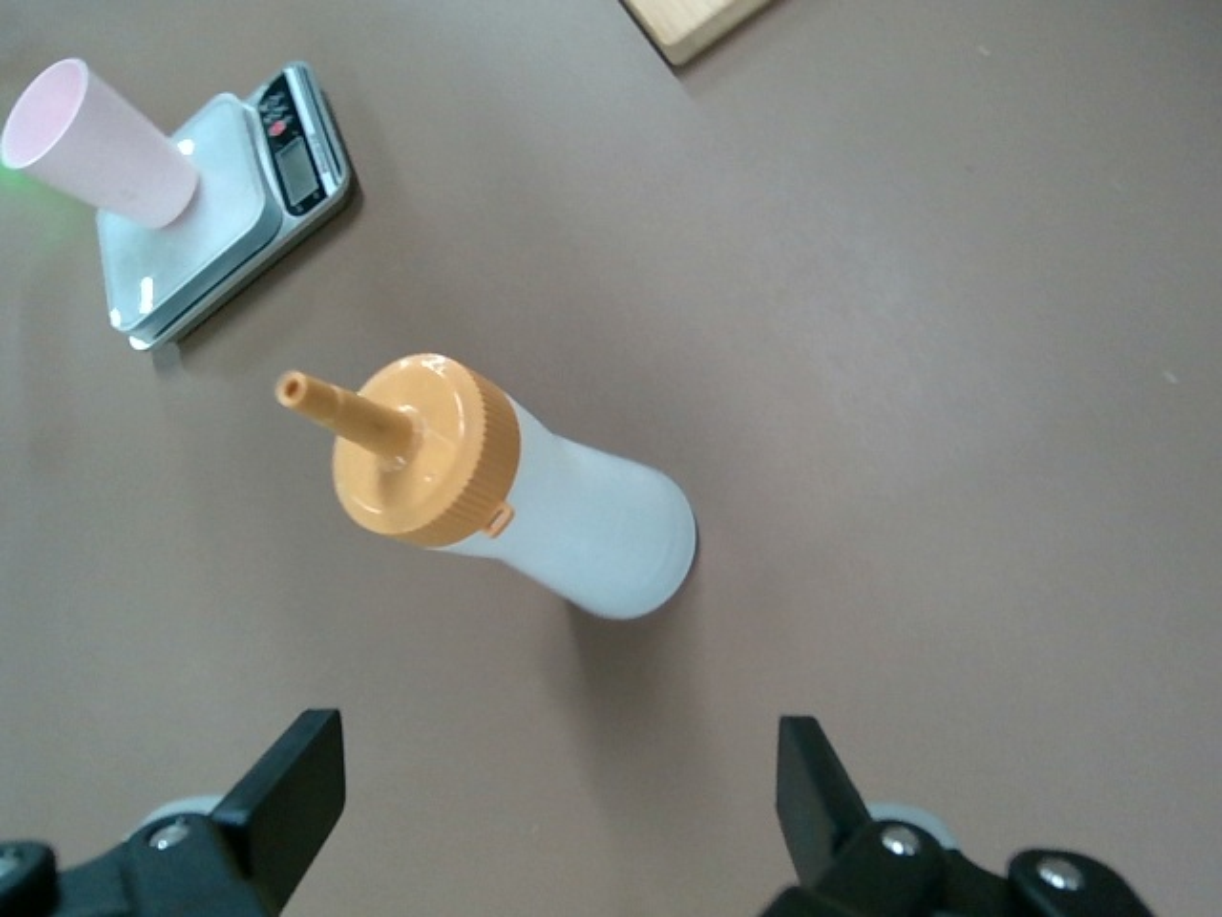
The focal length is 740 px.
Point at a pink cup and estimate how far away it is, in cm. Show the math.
Location: (73, 134)
Opposite edges: (80, 199), (125, 100)
Apparent size = sqrt((125 - 80)**2 + (199 - 100)**2) = 109 px
Real size ~ 6.7 cm
Distance from the camera = focal length * real size / apparent size = 740 * 6.7 / 109 = 45.5 cm
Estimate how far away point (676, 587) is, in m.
0.326
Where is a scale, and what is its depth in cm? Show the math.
Location: (270, 157)
Opposite edges: (106, 291), (329, 112)
Apparent size = sqrt((329 - 106)**2 + (291 - 112)**2) = 286 px
Real size ~ 20.2 cm
Distance from the camera = focal length * real size / apparent size = 740 * 20.2 / 286 = 52.3 cm
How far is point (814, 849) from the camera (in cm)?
12.0
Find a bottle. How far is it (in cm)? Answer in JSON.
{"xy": [443, 467], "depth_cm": 19.2}
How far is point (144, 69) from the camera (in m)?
0.661
